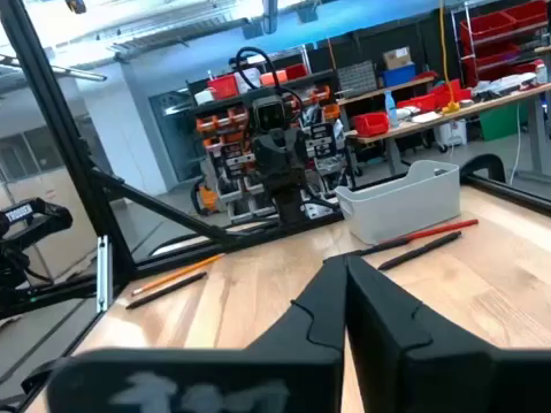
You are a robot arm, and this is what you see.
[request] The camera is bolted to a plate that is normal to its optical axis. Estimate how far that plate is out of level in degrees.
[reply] 75
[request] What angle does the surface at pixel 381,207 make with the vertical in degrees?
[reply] 6
